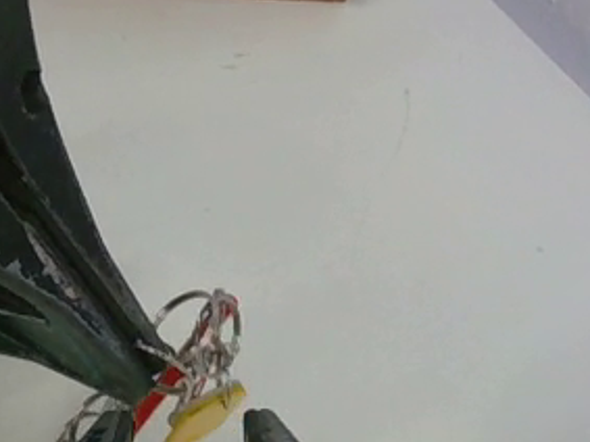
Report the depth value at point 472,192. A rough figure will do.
51 centimetres.
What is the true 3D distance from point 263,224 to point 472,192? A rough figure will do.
15 centimetres.
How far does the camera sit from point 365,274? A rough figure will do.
43 centimetres.
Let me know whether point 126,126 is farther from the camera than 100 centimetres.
No.
